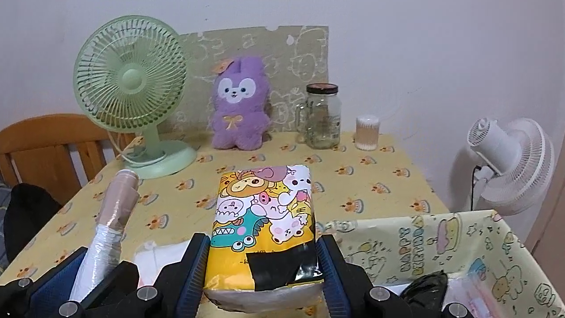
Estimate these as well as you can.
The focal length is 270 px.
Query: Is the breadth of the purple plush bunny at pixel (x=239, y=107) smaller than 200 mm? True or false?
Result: True
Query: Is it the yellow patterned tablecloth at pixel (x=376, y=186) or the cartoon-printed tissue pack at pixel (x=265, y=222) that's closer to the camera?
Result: the cartoon-printed tissue pack
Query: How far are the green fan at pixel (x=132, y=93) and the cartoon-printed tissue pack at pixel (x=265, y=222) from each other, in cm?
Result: Straight line: 39.7 cm.
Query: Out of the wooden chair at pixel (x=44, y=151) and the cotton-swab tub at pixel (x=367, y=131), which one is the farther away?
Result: It's the wooden chair.
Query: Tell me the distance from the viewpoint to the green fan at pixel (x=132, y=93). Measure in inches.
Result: 16.2 in.
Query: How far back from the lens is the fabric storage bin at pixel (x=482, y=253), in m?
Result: About 0.210 m from the camera.
